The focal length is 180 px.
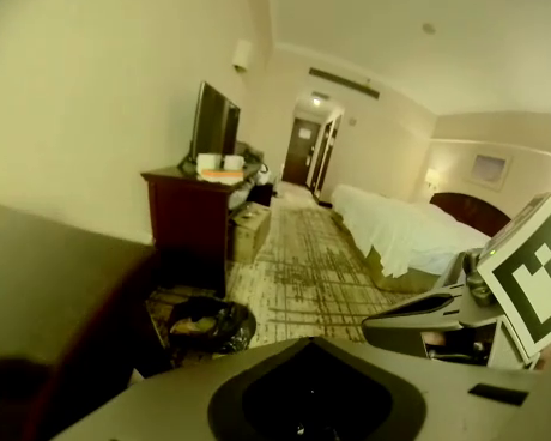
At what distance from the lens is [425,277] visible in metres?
1.214

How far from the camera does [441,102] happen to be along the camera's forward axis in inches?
100.13

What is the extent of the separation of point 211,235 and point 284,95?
11.020 feet

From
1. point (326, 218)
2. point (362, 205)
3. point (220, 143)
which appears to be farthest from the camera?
point (326, 218)

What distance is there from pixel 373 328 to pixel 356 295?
1.311m

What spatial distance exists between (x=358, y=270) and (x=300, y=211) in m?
1.678

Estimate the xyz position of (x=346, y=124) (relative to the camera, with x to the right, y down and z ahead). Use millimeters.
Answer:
(1363, -1998, 3320)

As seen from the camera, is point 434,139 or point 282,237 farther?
point 434,139

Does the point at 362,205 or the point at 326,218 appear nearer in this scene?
the point at 362,205

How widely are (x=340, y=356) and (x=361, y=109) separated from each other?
4.261 m

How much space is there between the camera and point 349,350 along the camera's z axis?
7.2 cm

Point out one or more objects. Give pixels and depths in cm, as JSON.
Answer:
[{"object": "bin", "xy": [205, 324], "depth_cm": 80.5}]

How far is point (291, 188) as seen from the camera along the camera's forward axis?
4.552m

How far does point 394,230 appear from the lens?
1.262 meters

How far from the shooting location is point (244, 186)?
4.030ft

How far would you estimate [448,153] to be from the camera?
8.695 ft

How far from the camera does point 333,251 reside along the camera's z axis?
1.905 m

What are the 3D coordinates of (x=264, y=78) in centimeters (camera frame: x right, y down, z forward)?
(-29.0, -255.9, 293.5)
